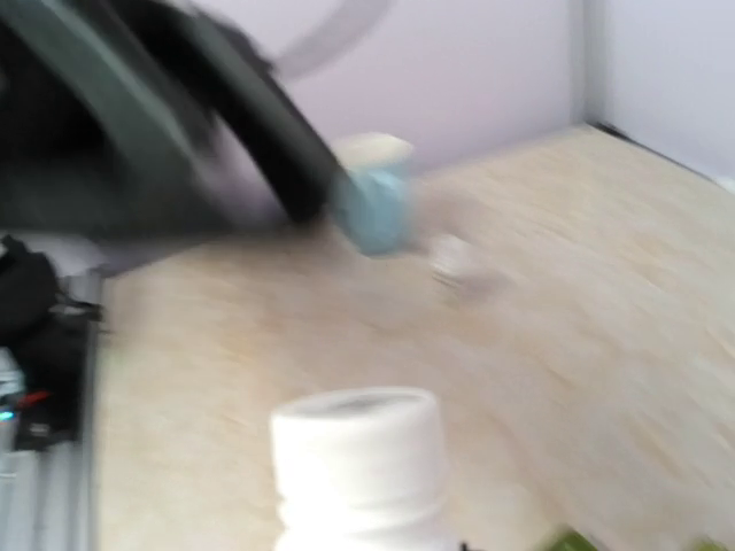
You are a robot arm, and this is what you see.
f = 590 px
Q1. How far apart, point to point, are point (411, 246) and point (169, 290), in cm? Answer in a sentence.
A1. The straight-line distance between point (411, 246) and point (169, 290) is 27.7 centimeters.

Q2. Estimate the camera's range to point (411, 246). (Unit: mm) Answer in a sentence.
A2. Relative to the camera, point (411, 246) sits at a depth of 631 millimeters.

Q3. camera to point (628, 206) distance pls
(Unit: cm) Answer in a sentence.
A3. From where the picture was taken, point (628, 206) is about 61.6 centimeters away.

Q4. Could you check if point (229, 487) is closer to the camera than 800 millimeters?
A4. Yes

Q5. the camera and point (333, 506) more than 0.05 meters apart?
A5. Yes

